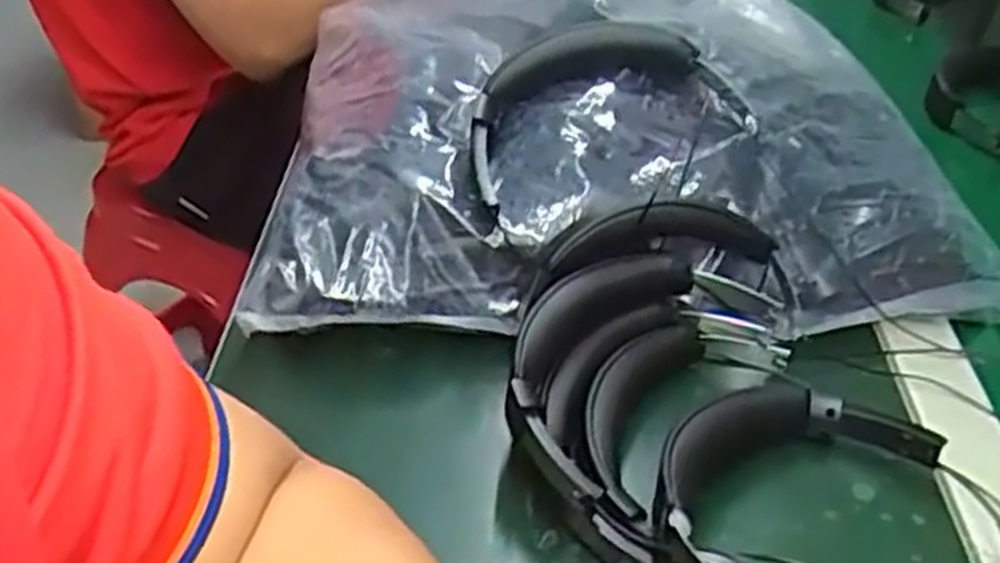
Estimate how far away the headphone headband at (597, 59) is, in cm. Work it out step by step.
Edges: (479, 197), (745, 100)
True span ≈ 15.2 cm
Apparent span = sqrt((745 - 479)^2 + (197 - 100)^2) = 283 px
Focal length ≈ 990 px
Depth = focal length * true span / apparent span = 990 * 15.2 / 283 = 53.2 cm
